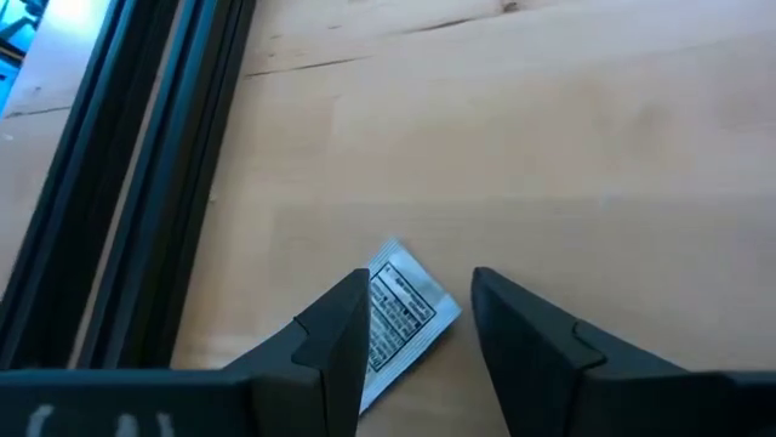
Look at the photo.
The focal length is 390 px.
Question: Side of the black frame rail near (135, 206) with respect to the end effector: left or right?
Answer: left

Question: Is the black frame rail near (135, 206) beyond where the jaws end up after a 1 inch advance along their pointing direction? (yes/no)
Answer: yes

